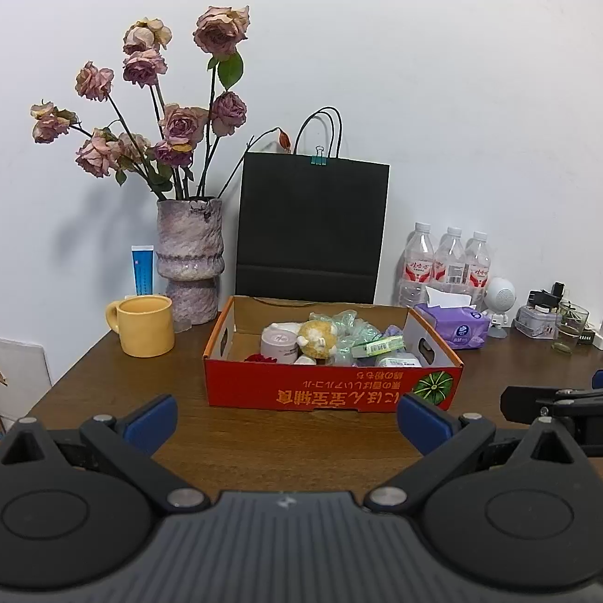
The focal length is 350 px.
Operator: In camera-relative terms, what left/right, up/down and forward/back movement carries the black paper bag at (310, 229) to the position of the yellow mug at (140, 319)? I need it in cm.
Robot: left 26.4; down 15.4; back 8.9
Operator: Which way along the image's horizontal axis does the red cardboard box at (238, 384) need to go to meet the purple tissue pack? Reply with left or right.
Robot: right
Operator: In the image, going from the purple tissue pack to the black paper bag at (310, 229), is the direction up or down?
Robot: up
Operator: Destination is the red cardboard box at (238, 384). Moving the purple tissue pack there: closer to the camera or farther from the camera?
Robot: closer
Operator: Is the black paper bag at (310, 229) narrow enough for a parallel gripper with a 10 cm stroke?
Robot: No
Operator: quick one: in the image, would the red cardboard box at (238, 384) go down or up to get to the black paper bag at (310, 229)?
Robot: up
